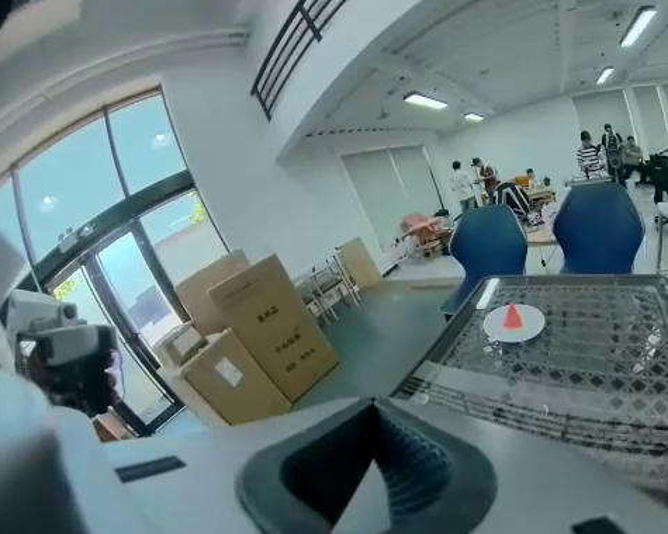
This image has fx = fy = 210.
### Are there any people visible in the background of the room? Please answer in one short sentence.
Yes, several people are visible in the background.

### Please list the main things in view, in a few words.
Cardboard boxes, blue chairs, white plate, red object, glass doors, people, ceiling lights.

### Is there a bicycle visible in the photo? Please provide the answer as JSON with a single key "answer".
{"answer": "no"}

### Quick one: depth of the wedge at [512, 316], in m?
0.39 metres.

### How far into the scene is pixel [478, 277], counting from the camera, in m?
1.06 metres.

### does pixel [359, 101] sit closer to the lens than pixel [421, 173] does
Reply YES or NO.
YES.

